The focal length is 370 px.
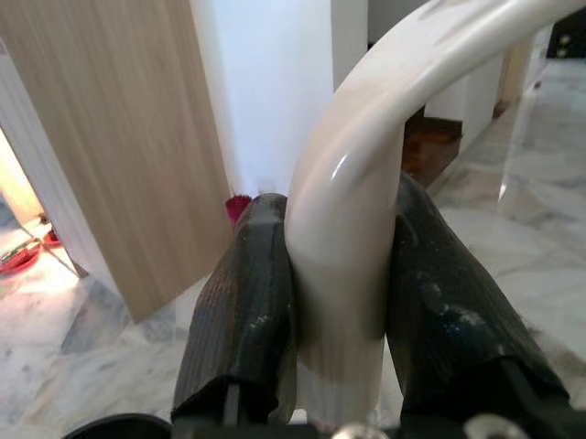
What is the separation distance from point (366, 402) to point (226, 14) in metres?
0.974

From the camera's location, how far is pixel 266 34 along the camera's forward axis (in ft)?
2.774

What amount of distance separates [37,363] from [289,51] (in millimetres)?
1067

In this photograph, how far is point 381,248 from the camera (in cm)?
6.4

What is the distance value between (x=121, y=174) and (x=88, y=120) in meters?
0.146

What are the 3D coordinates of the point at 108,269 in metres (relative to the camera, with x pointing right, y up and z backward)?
(-0.490, -0.148, -0.975)

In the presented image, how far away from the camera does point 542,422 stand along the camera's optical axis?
0.269 feet

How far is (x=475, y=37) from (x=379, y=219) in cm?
3.9

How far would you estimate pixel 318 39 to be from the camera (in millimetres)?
790

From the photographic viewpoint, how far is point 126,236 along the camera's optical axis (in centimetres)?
98.5

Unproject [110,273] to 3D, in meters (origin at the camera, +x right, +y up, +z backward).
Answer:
(-0.489, -0.159, -0.983)

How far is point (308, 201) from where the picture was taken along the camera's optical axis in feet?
0.197

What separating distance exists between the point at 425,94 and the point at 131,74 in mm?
956

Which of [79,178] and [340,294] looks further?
[79,178]

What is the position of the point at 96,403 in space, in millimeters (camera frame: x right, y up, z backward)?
(-479, -463, -894)

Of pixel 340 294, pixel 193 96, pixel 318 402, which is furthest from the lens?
pixel 193 96

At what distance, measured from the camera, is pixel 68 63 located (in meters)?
0.790

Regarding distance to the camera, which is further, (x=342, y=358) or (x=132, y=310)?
(x=132, y=310)

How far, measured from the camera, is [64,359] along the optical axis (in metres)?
1.025

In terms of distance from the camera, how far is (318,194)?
59 millimetres

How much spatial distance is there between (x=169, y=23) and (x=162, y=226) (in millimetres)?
532

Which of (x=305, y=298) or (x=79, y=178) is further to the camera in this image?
(x=79, y=178)

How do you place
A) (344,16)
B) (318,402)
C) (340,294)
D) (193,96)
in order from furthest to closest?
(193,96) > (344,16) > (318,402) > (340,294)
